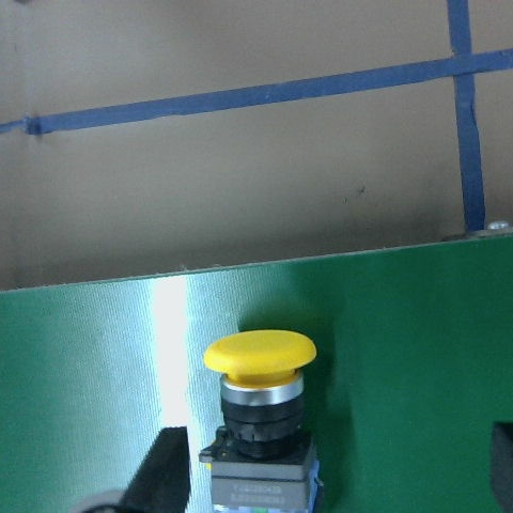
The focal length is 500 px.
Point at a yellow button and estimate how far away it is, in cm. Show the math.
Pixel: (261, 358)
Edges: (204, 359), (312, 359)
Span in pixels = 312 − 204 = 108 px
Actual span ≈ 3.9 cm
Depth = focal length × actual span ÷ span in pixels = 500 × 3.9 ÷ 108 = 18.1 cm
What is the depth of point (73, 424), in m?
0.21
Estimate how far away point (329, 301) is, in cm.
18.9
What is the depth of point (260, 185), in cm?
26.6
